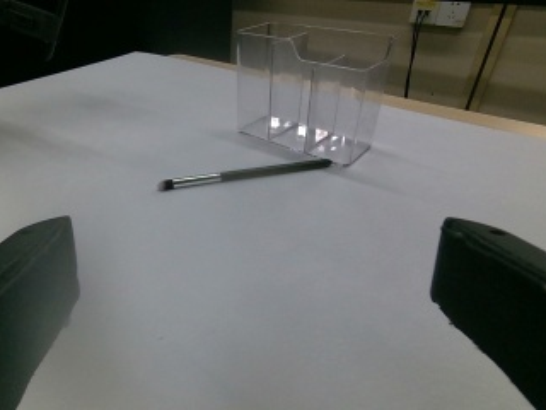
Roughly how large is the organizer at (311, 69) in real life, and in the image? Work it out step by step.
Physical size: about 13.0 cm
Edge pixels: (238, 84), (379, 101)
Size in the image = sqrt((379 - 238)^2 + (101 - 84)^2) = 142 px
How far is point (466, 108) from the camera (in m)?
1.33
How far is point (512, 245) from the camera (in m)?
0.07
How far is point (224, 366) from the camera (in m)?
0.18
